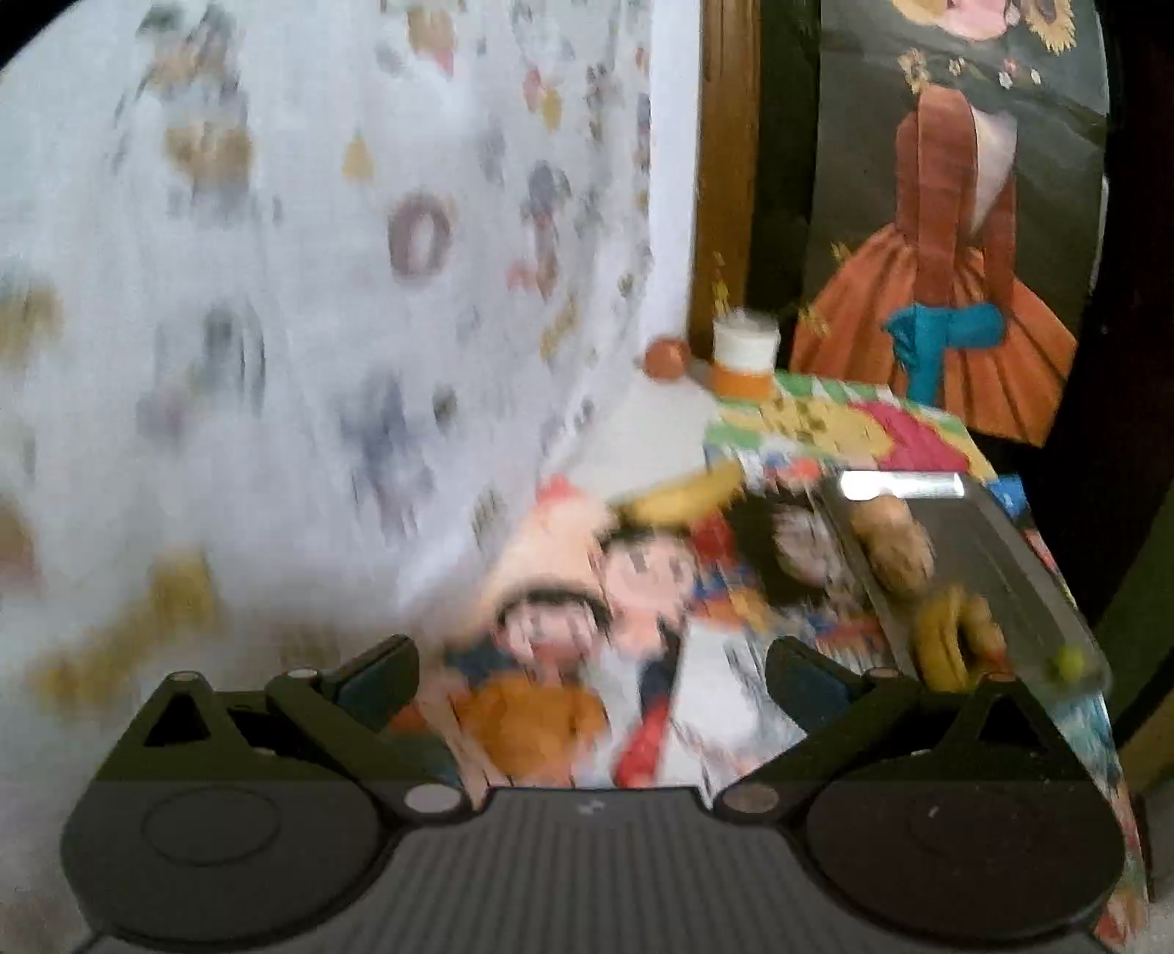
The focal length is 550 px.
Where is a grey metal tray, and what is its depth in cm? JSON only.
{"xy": [980, 551], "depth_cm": 40.2}
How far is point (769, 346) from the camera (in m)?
0.623
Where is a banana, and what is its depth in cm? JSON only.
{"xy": [682, 501], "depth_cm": 42.8}
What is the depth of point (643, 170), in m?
0.475
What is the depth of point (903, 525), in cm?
37.0
